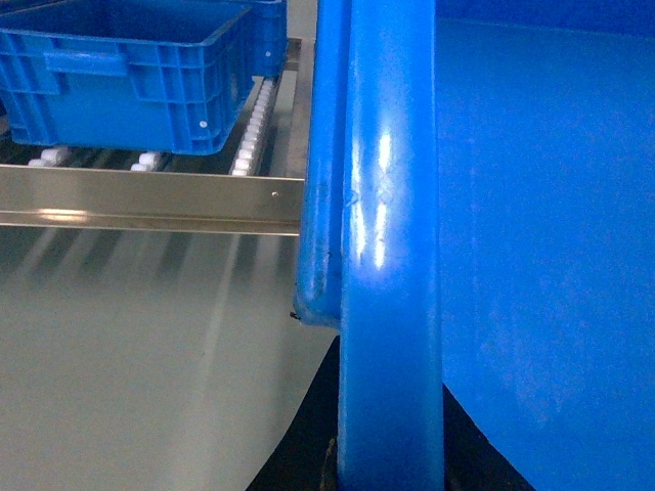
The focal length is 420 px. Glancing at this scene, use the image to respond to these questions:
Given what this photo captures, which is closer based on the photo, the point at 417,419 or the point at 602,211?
the point at 417,419

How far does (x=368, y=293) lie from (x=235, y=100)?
31.66 inches

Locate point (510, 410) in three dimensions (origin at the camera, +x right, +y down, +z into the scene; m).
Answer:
(0.087, 0.079, 0.210)

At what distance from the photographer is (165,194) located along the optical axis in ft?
1.974

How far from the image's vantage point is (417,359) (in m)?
0.064

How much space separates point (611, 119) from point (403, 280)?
0.269 metres

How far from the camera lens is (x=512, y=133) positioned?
0.248 meters

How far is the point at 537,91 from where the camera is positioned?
25.7cm

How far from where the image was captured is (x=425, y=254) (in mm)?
69

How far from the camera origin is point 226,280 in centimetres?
94.4

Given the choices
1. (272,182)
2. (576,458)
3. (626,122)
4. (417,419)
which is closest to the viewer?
(417,419)

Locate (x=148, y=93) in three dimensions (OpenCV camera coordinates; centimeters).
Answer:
(-27.3, -23.4, 59.7)

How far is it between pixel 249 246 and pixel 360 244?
0.970 m

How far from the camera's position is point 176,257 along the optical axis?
0.977 m

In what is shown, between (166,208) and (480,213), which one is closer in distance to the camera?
(480,213)

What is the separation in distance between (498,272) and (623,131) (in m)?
0.133

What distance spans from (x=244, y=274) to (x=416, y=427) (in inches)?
36.40

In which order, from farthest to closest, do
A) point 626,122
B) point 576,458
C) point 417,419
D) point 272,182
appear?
point 272,182 → point 626,122 → point 576,458 → point 417,419

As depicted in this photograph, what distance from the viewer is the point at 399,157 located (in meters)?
0.073

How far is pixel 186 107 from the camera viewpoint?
0.613 meters

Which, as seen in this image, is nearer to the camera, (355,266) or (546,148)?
(355,266)

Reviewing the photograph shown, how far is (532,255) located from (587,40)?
0.160 metres

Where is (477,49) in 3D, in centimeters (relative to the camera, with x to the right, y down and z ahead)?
(8.8, -12.9, 26.0)
